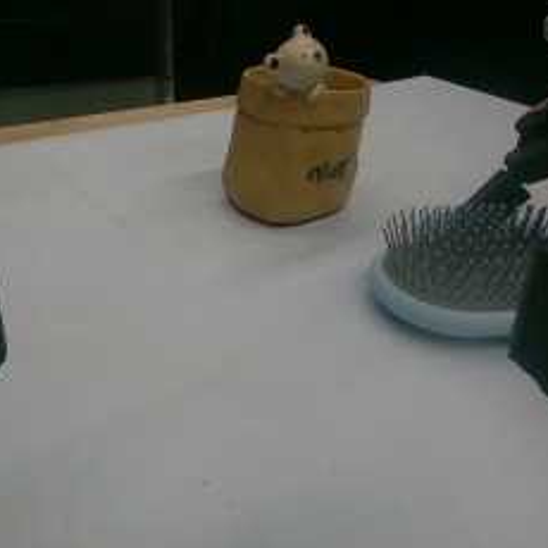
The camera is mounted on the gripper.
(1) Say the depth of the tan pouch-shaped cup. Report lengths in mm.
Solution: 281 millimetres
(2) would the tan pouch-shaped cup be more than 45 millimetres across
Answer yes or no.
Solution: Yes
(3) What's the straight distance from the pale blue hairbrush @ (453, 270) over to the tan pouch-shaped cup @ (299, 144)? Report lengths in mm.
Solution: 107 millimetres
